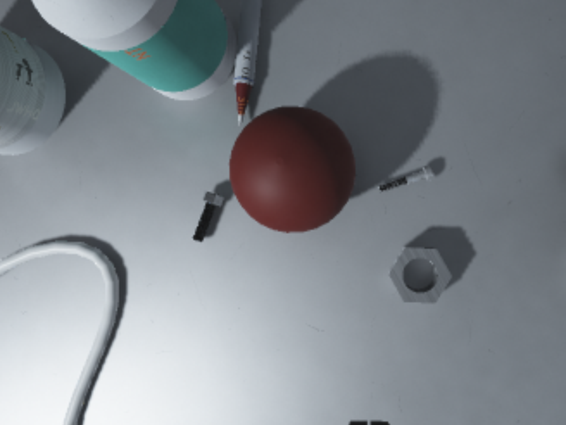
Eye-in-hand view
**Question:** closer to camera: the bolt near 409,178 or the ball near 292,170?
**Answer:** The ball.

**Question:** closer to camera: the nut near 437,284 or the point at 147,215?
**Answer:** The nut near 437,284.

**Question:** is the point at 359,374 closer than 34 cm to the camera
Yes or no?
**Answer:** Yes.

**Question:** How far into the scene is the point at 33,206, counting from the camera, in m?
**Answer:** 0.266 m.

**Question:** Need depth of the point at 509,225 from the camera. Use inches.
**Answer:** 8.3 in.

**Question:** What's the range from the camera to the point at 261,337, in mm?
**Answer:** 236 mm.

